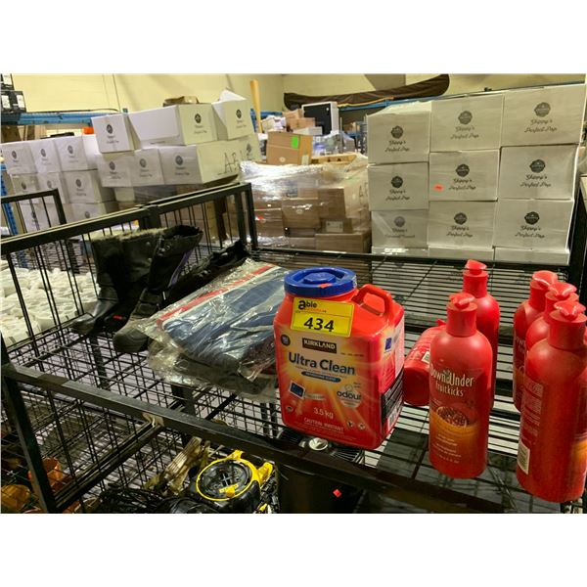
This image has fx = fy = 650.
Straight-line distance, the red pump bottle near (x=460, y=393) to the black rubber boot near (x=158, y=283): 0.715m.
Going by longest dimension, the larger of the white cardboard box near (x=175, y=124) and the kirkland ultra clean detergent bottle near (x=338, y=357) is the white cardboard box.
From the lens, the red pump bottle near (x=460, y=393) is about 0.898m away.
The estimated length of the red pump bottle near (x=460, y=393) is 0.257m.
The camera sees the white cardboard box near (x=175, y=124) at a depth of 2.638m.
The straight-line distance between the kirkland ultra clean detergent bottle near (x=338, y=357) and the white cardboard box near (x=175, y=124) is 1.932m.
